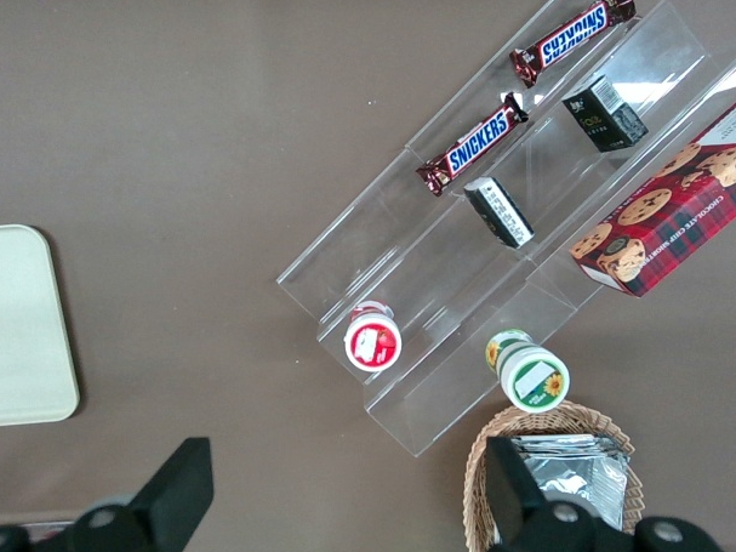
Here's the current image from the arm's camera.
Operator: I need to know which of the spot at (458, 51) and the spot at (245, 534) is farther from the camera. Answer in a sentence.
Robot: Depth comparison of the spot at (458, 51) and the spot at (245, 534): the farther is the spot at (245, 534).
Operator: Please report the distance between the lens and the spot at (343, 97). (in centimeters) Answer in a sentence.
Robot: Seen from the camera, the spot at (343, 97) lies at a depth of 56.3 centimetres.
Operator: Which is nearer in depth, the spot at (167, 447) or the spot at (552, 52)? Answer in a sentence.
Robot: In this photo, of the spot at (167, 447) and the spot at (552, 52), the one closer to the camera is the spot at (552, 52).
Operator: Measure the spot at (167, 447) to the spot at (300, 456), straight line. (in centimeters) Answer in a sentence.
Robot: Between the spot at (167, 447) and the spot at (300, 456), the distance is 18.7 centimetres.
Operator: The spot at (404, 38) — depth? (in centimeters) Answer in a sentence.
Robot: The spot at (404, 38) has a depth from the camera of 55.3 centimetres.
Operator: Are the camera and the spot at (300, 456) separated by more than 50 centimetres? Reply YES or NO.
Robot: YES
Operator: dist the spot at (245, 534) to the spot at (458, 51)? (in centimeters) Answer in a sentence.
Robot: The distance separating the spot at (245, 534) and the spot at (458, 51) is roughly 67.0 centimetres.
